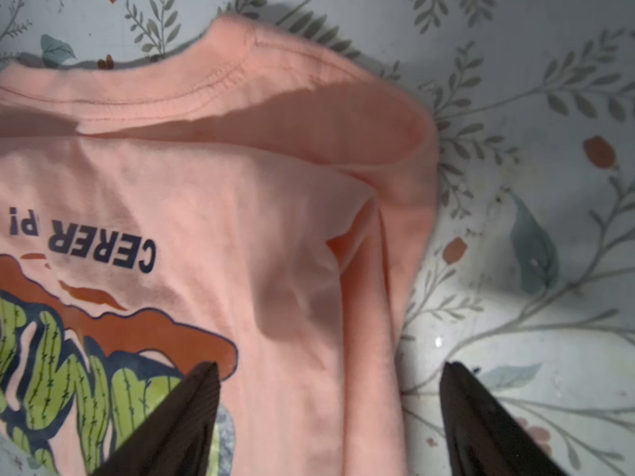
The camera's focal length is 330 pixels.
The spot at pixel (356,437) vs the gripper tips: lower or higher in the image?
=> The spot at pixel (356,437) is lower in the image.
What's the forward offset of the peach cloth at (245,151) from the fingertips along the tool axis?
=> Still 51 millimetres.
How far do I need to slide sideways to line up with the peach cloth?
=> About 30 millimetres to the left.
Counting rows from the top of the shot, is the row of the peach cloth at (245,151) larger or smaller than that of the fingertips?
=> The row number is smaller for the peach cloth at (245,151).
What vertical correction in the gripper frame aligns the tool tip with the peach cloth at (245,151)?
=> It's 47 millimetres up in the gripper's frame.
